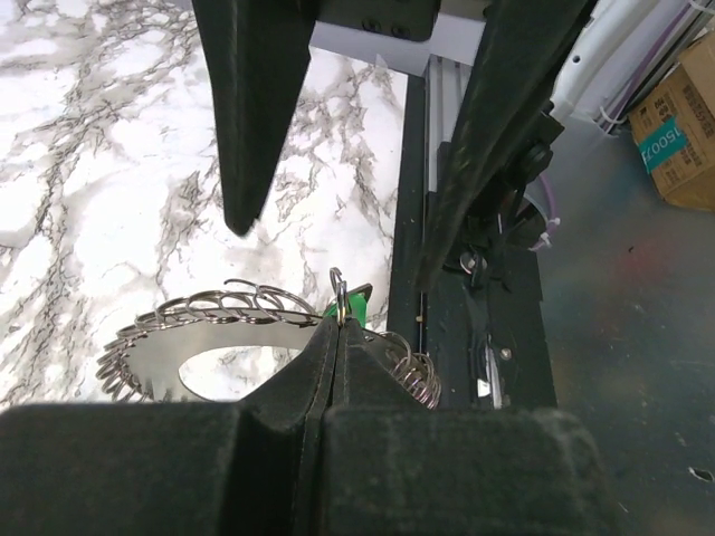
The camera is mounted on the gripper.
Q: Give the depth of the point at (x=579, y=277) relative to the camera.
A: Roughly 48.4 cm from the viewpoint.
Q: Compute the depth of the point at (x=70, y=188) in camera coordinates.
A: Looks like 38.9 cm.
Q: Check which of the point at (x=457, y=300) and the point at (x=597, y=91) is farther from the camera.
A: The point at (x=597, y=91) is farther.
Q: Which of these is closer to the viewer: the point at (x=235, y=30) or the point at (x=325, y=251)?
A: The point at (x=235, y=30) is closest.
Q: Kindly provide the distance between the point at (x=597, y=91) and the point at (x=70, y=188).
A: Just about 71.6 cm.
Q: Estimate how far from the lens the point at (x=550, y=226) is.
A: 51.6 cm or so.
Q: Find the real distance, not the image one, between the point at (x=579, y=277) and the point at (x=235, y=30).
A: My estimate is 47.6 cm.
